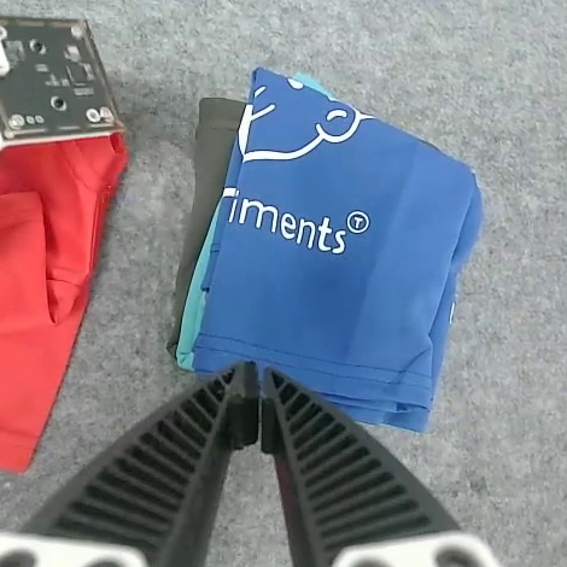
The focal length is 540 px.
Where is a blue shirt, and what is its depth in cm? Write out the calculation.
Position in the image: (344, 253)
Endpoints: (213, 215), (455, 287)
Apparent size = sqrt((455 - 213)^2 + (287 - 215)^2) = 252 px
Actual size: about 14.0 cm
Distance = focal length * actual size / apparent size = 540 * 14.0 / 252 = 30.0 cm
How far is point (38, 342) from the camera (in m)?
0.279
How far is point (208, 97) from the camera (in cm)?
34.2
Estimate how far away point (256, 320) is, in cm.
27.7
